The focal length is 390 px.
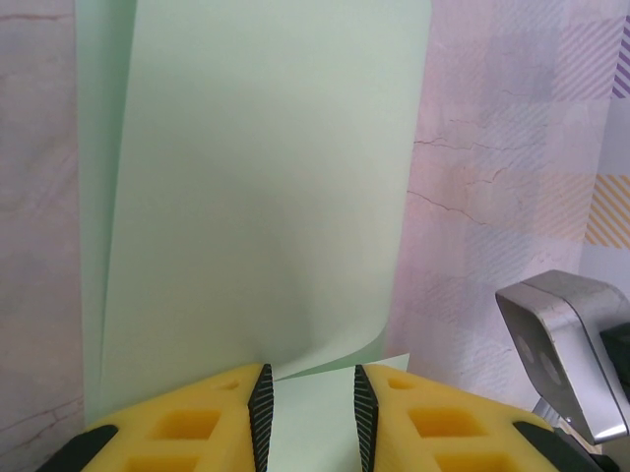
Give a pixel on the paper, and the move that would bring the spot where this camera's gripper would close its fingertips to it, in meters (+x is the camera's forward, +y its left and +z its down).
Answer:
(266, 196), offset (-0.005, 0.011, -0.044)

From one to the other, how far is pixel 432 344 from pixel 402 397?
0.362 ft

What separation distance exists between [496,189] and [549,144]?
0.095 m

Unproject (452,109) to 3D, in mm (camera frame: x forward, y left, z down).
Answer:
(147, -54, -49)

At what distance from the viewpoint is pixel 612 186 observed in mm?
451

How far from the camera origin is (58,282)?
6.0 cm

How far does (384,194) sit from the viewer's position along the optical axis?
12.3cm

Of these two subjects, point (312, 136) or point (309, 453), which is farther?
point (309, 453)

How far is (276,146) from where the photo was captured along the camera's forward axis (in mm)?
87

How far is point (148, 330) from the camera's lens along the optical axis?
7.2 cm

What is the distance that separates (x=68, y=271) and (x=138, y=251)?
0.011 m

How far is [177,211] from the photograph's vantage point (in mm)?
73

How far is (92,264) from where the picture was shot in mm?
63

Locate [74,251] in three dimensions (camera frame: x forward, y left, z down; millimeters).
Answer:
(61, 38, 2)

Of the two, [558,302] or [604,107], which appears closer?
[558,302]

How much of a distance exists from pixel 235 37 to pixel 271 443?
10.0cm

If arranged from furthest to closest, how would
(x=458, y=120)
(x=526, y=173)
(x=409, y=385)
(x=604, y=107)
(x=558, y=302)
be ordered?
(x=604, y=107)
(x=526, y=173)
(x=458, y=120)
(x=558, y=302)
(x=409, y=385)

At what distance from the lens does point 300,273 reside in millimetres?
100
